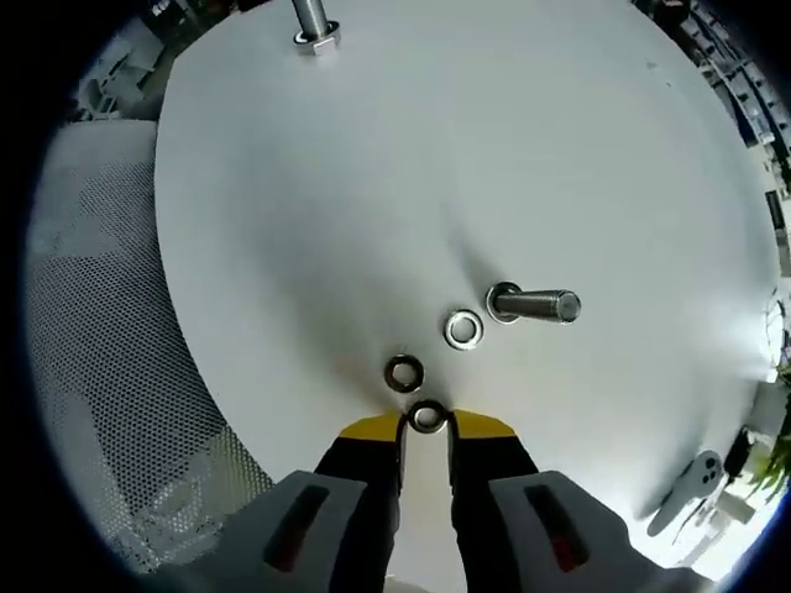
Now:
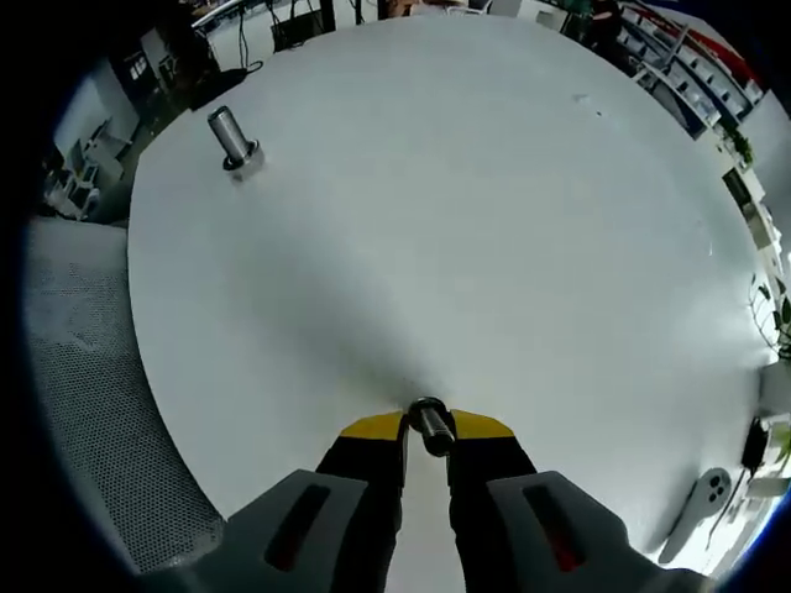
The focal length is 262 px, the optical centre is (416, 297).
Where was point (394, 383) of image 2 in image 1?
[478, 260]
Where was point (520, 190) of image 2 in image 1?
[598, 118]
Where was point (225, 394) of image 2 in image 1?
[264, 267]
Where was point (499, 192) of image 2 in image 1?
[580, 113]
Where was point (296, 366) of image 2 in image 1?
[364, 230]
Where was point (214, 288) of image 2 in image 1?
[267, 152]
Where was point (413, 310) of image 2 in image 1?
[502, 190]
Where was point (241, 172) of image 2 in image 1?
[312, 54]
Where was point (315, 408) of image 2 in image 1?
[382, 280]
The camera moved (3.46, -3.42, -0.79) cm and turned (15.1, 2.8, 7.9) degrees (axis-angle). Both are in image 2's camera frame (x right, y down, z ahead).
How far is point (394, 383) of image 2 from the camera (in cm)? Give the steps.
Same point in image 1: (478, 260)
Lens distortion: small
With the camera's turn undone = (478, 260) rotated by (-15.1, -2.8, -7.9) degrees = (463, 322)
Shift in x = 463 - 394 = 69 px
Pixels from centre = 463 - 416 = 47 px
Depth = (focal length * move right - pixels from centre * move ahead) / shift = (262 * 3.46 - 47 * (-0.79)) / 69 = (906.52 - (-37.13)) / 69 = 943.65 / 69 = 13.7 cm
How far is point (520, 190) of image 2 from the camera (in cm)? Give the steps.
Same point in image 1: (598, 118)
Lens distortion: too large to triangulate
Depth ≈ 17.3 cm
